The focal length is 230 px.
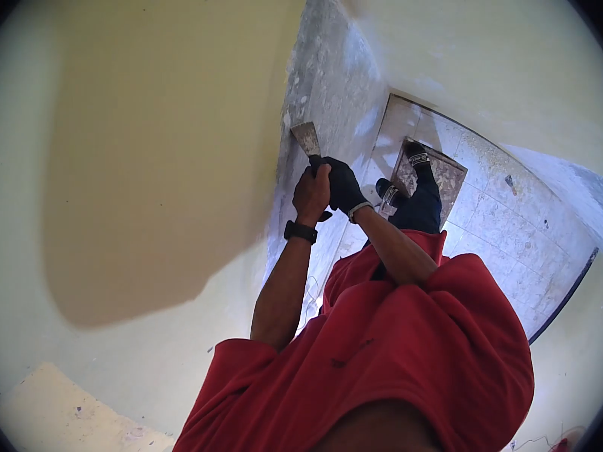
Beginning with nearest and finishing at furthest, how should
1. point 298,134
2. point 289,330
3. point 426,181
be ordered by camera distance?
point 289,330 < point 298,134 < point 426,181

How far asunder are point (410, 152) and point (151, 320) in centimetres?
121.2

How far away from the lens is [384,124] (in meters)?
1.672

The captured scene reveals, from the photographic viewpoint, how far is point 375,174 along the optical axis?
1.921 metres

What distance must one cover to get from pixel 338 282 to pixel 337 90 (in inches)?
19.80

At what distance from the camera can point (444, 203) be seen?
1.058m

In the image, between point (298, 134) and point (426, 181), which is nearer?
point (298, 134)

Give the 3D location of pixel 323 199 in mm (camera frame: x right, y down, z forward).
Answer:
(41, -48, 424)

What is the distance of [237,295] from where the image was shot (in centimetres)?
49.9

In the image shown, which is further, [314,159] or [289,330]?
[314,159]

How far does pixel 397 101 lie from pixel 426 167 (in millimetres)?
881

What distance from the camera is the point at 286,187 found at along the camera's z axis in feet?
1.739

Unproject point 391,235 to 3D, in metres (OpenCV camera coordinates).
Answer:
(0.154, 0.016, 0.375)

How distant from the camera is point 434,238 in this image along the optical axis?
0.484m

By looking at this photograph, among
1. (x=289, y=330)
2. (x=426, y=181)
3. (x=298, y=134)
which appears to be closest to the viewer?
(x=289, y=330)

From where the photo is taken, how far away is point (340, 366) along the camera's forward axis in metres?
0.228

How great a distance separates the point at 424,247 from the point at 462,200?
5.104 feet

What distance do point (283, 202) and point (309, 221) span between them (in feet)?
0.475

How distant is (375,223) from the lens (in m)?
0.398

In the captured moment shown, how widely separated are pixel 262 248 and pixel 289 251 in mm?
170

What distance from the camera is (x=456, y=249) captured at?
5.827 ft

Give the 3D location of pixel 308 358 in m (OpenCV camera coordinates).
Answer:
(0.009, 0.149, 0.229)

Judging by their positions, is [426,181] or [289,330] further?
[426,181]
